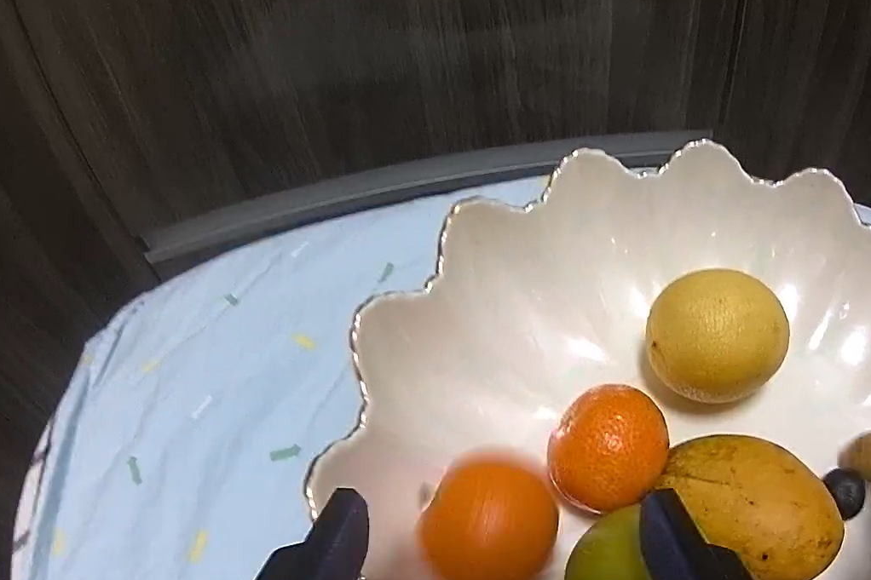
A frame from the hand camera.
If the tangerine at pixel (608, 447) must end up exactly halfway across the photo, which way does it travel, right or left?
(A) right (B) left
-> (B) left
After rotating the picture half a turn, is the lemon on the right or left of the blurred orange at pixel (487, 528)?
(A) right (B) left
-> (B) left
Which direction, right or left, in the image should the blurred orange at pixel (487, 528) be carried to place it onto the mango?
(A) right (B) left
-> (A) right
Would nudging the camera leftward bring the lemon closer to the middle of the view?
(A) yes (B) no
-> (B) no
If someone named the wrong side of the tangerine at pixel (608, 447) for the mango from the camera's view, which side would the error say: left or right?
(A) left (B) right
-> (A) left
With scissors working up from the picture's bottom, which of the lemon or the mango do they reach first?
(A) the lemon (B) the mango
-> (B) the mango
